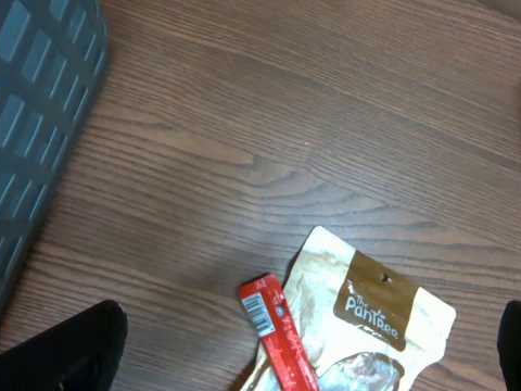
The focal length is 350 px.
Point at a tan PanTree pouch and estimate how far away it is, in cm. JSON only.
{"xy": [373, 324], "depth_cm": 28.8}
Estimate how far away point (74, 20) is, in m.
0.204
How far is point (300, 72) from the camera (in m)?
0.331
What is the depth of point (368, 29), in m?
0.353
